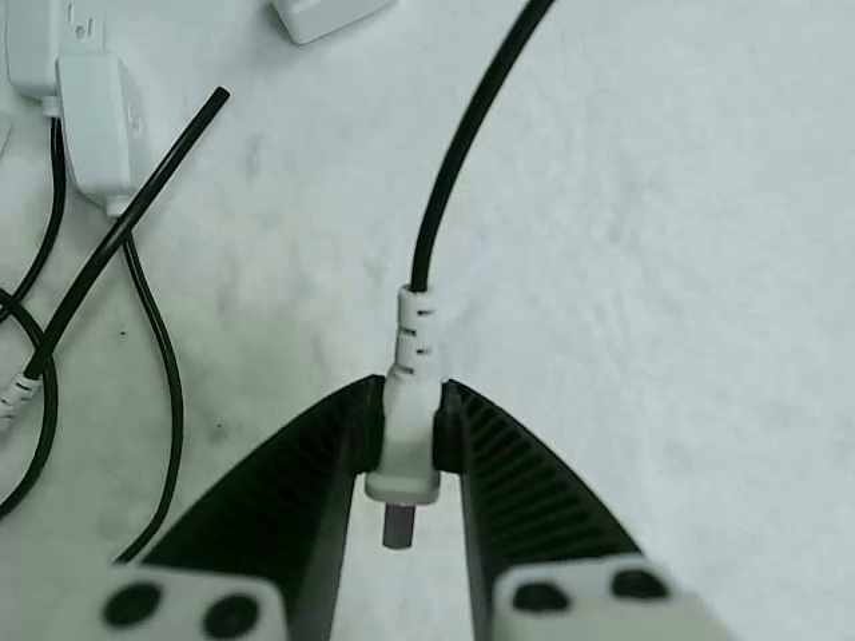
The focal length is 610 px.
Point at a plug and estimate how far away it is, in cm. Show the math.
Pixel: (99, 94)
Edges: (94, 53), (116, 216)
Size in the image = √((116 - 94)² + (216 - 53)²) = 164 px
Physical size ≈ 5.6 cm
Depth = focal length · physical size / size in the image = 610 · 5.6 / 164 = 20.8 cm
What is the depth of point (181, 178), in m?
0.232
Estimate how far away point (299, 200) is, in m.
0.228
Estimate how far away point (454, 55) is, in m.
0.236
